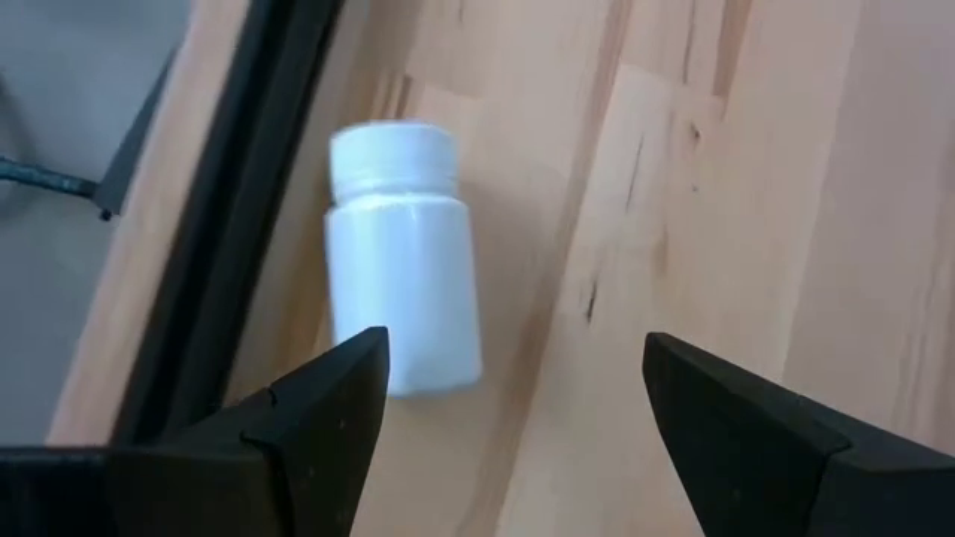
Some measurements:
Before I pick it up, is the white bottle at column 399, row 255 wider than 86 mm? No.
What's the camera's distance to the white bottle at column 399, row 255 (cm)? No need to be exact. 13
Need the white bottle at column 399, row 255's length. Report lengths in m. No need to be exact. 0.07
